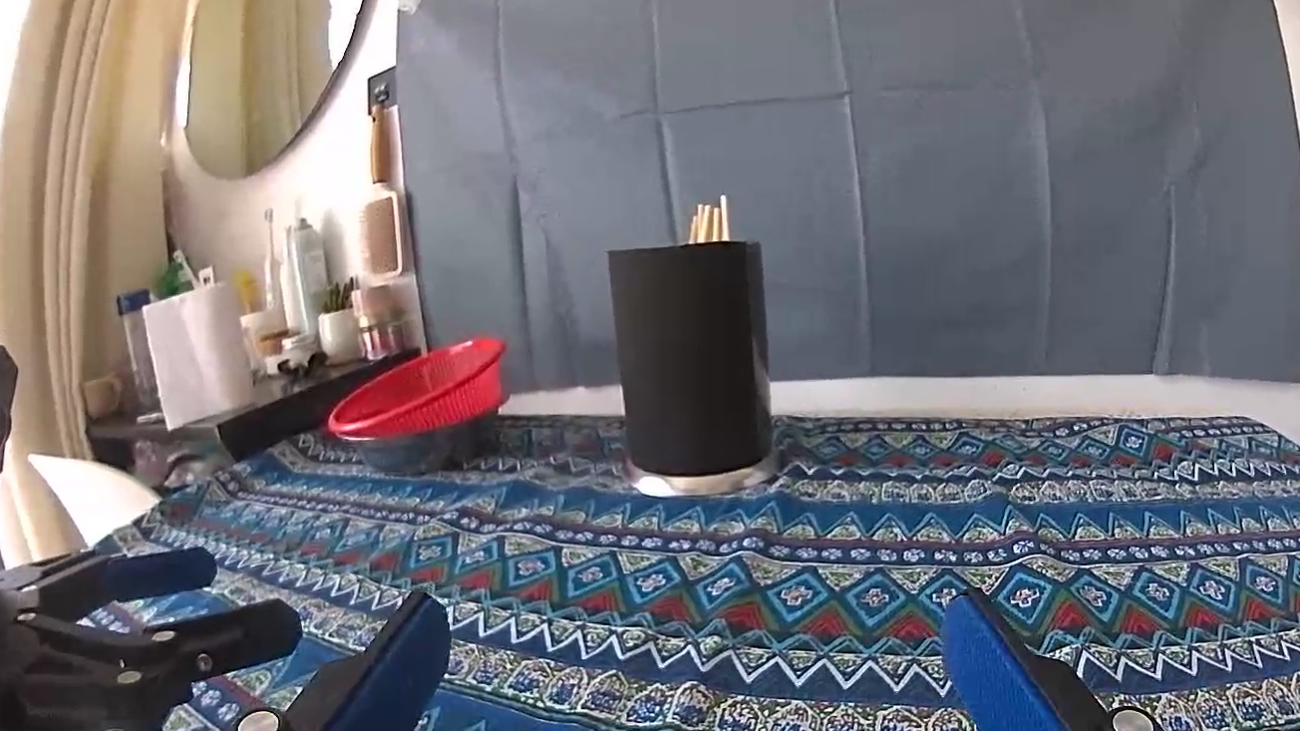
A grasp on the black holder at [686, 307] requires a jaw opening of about 10.0 cm.
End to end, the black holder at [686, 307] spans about 15.4 cm.
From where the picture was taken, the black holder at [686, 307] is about 38.5 cm away.
